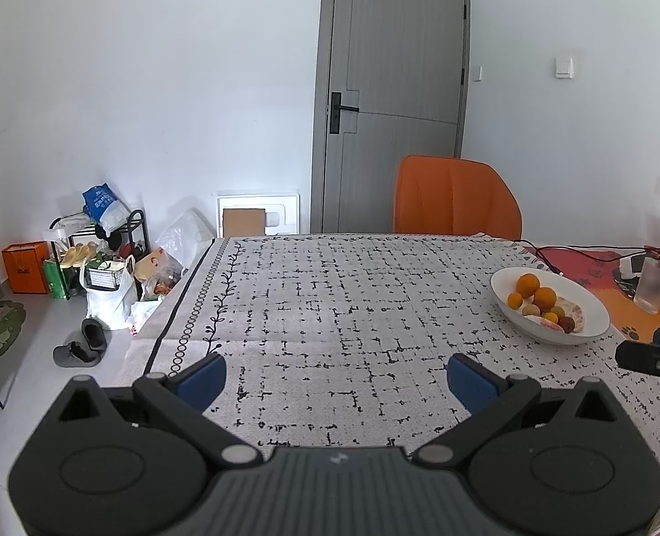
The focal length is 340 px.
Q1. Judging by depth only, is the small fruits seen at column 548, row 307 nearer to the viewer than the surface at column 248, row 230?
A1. Yes.

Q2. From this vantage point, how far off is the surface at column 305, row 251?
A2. 61.1 cm.

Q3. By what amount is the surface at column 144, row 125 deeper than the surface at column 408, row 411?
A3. 126.2 cm.

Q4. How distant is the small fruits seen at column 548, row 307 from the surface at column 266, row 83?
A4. 167.6 cm.

